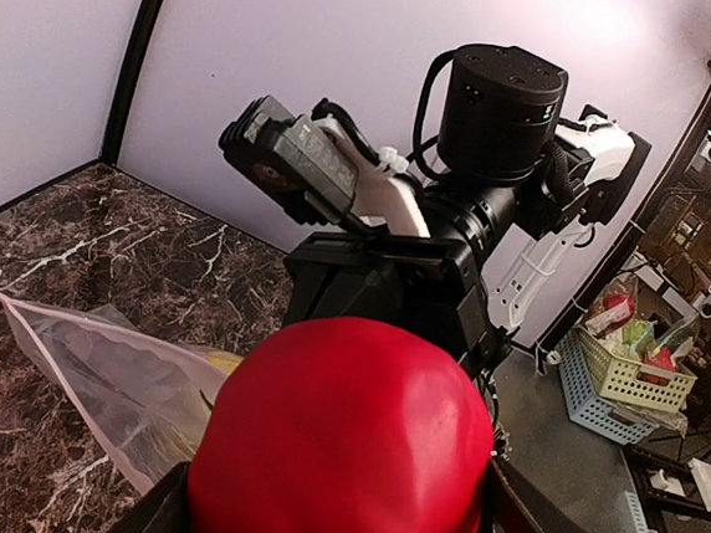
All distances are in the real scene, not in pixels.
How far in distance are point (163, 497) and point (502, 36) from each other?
2.421ft

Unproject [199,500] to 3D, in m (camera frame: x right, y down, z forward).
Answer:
(-0.031, 0.047, 0.073)

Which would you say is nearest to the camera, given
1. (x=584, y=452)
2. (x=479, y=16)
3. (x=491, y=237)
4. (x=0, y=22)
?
(x=491, y=237)

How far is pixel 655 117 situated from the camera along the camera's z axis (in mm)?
611

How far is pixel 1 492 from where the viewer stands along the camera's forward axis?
237 mm

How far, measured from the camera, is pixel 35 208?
1.720 ft

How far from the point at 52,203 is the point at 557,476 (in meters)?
0.925

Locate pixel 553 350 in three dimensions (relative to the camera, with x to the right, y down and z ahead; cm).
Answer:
(44.3, 18.8, 87.0)

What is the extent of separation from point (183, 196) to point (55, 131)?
0.996 feet

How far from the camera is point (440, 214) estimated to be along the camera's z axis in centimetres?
21.5

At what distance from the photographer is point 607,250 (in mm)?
754

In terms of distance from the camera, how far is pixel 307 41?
2.148ft

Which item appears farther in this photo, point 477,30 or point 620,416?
point 620,416

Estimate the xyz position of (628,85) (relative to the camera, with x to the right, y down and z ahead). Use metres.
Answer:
(0.484, -0.313, 0.597)

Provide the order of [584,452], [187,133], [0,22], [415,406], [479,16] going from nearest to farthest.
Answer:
[415,406] < [0,22] < [479,16] < [584,452] < [187,133]

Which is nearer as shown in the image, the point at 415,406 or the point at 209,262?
the point at 415,406

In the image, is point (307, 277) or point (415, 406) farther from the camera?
point (307, 277)

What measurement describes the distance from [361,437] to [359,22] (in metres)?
0.707

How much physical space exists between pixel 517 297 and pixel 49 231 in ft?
2.185

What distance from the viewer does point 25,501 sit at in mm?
246

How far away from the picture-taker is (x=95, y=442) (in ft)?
1.079

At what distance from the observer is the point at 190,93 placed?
2.368 ft

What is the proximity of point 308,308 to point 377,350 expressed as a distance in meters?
0.102
